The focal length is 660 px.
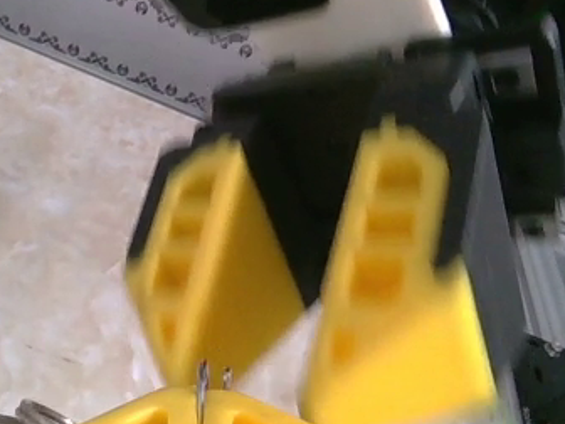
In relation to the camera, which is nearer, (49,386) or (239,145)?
(239,145)

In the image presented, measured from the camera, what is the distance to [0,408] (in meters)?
0.361

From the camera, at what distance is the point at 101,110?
0.599 meters

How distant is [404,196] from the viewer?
14.0 centimetres

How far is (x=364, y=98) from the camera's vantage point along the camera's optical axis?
166 millimetres

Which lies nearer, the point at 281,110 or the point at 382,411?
the point at 382,411

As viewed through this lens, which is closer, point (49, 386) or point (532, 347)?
point (49, 386)

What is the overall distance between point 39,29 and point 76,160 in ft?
0.839

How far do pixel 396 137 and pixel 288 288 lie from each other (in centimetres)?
5.8

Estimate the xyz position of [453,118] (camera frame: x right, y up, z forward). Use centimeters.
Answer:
(3.5, 1.9, 14.2)

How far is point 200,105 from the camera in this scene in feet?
2.442

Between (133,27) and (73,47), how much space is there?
7.9cm

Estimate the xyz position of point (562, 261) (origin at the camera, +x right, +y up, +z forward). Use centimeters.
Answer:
(28.7, -5.0, 72.8)

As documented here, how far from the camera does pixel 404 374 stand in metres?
0.124

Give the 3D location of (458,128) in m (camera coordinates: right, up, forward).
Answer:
(0.035, 0.017, 0.140)

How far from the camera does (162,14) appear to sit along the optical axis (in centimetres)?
68.4

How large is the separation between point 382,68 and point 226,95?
0.044 m

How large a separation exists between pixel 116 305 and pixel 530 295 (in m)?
0.401

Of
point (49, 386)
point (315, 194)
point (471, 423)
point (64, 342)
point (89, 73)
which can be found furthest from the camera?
point (89, 73)

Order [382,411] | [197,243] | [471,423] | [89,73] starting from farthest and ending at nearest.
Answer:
[89,73] > [471,423] > [197,243] > [382,411]

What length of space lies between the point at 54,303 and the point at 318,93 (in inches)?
12.41

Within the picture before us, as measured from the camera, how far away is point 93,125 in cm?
57.7

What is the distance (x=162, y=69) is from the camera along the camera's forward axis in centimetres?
72.2
